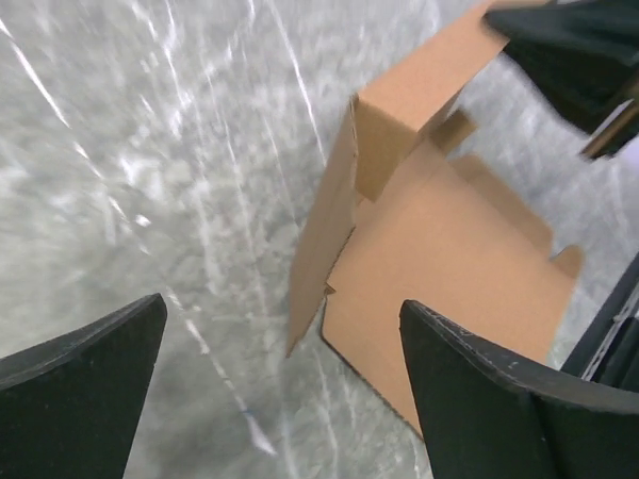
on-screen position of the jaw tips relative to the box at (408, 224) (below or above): Below.
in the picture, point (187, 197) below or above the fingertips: Above.
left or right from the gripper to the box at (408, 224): Right.
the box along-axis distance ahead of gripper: 15.0 cm.
